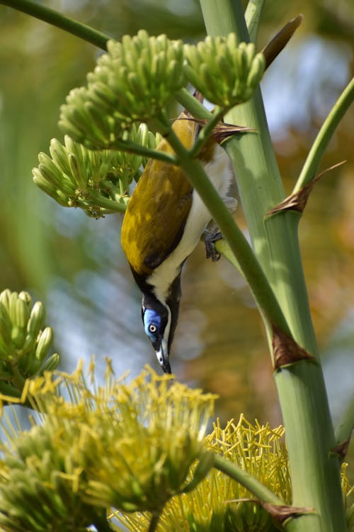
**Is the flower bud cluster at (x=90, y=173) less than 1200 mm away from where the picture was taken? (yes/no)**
yes

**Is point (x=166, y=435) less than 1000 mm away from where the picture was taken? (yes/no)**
yes

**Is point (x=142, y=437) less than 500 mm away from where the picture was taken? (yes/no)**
no

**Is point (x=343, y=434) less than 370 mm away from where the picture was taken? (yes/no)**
no

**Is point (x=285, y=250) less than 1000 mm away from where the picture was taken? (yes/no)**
yes

